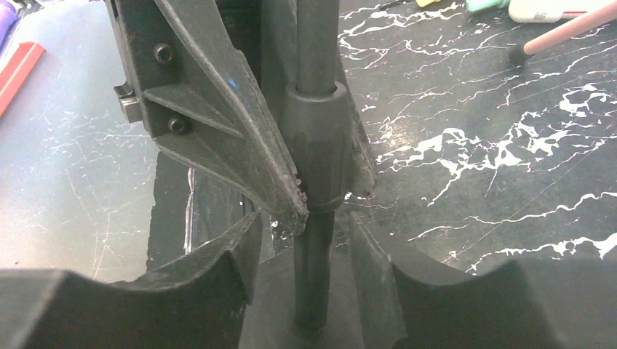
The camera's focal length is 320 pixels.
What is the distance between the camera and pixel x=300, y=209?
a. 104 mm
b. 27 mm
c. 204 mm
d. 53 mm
a
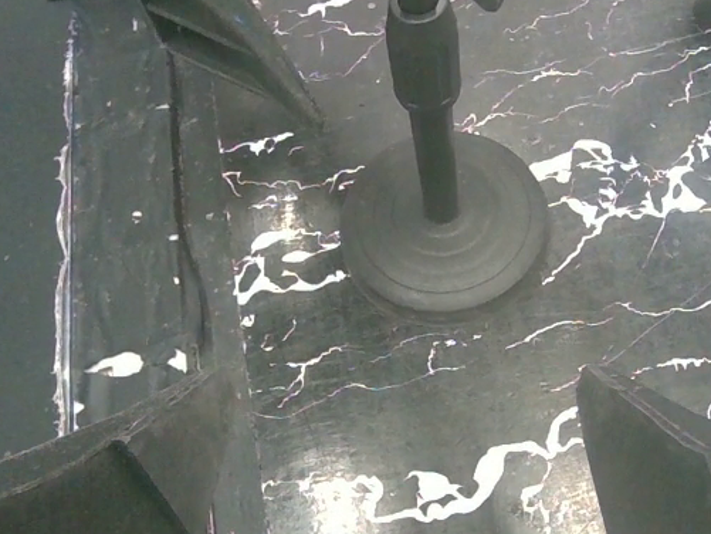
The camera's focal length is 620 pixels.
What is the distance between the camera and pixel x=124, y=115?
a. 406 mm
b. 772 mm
a
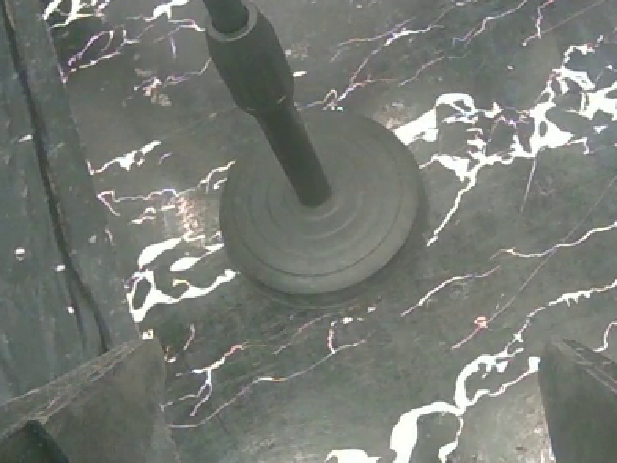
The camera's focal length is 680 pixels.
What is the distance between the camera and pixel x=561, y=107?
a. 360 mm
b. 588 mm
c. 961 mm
a
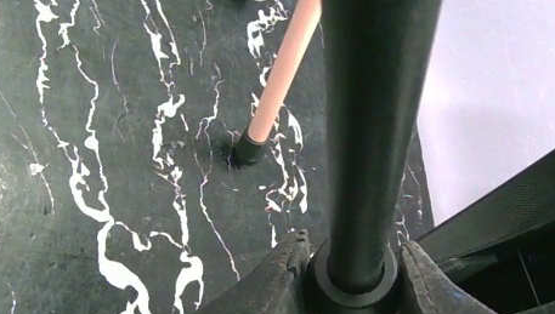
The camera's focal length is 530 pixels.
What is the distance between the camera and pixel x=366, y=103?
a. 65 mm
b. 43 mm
a
